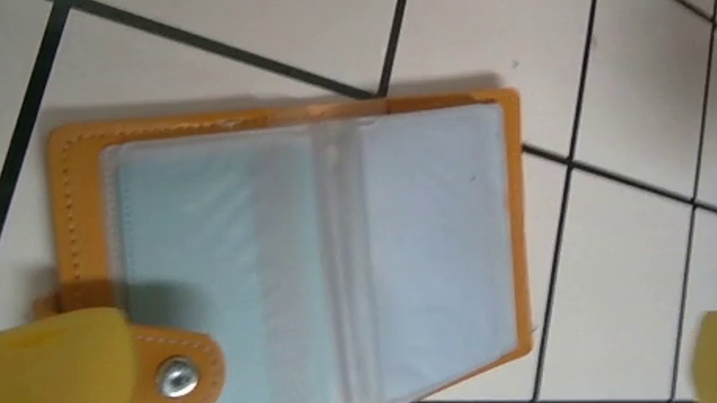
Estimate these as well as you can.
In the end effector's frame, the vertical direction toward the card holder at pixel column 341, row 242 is down.
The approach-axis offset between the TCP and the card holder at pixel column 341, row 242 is 0.086 m.
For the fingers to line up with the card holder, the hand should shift 0.021 m to the left.
